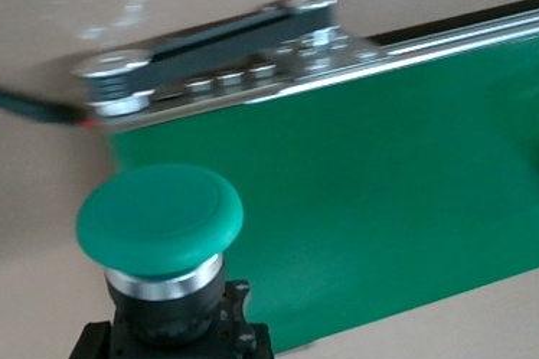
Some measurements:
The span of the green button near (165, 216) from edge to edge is 3.7cm.
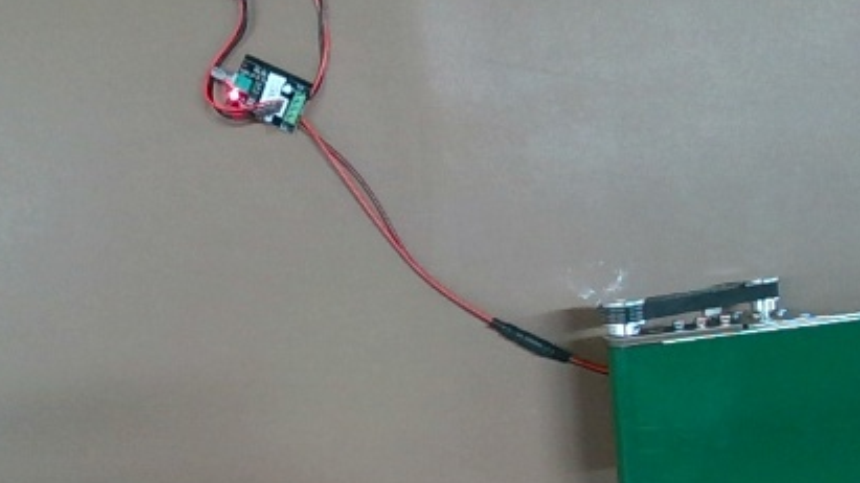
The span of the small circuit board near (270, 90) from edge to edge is 3.4cm.
